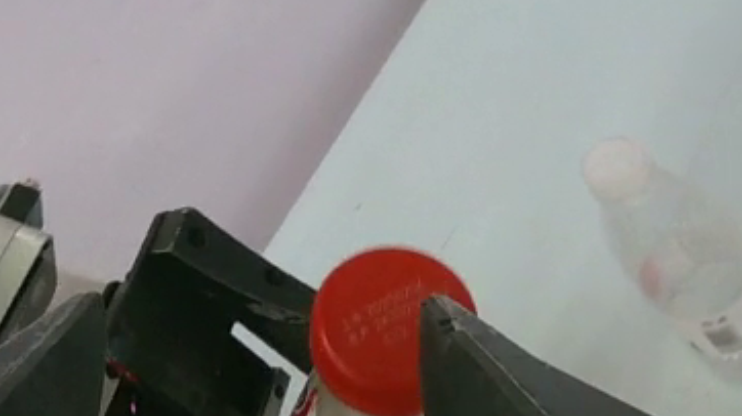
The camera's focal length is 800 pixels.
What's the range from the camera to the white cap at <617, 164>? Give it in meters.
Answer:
approx. 0.397 meters
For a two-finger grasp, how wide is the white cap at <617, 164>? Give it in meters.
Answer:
approx. 0.035 meters
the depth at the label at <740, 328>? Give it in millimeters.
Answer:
approx. 456 millimeters
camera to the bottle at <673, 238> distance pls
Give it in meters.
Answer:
approx. 0.420 meters
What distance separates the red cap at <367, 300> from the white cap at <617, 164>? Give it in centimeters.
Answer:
approx. 25.3 centimeters
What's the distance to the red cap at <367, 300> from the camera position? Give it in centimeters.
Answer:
approx. 19.9 centimeters
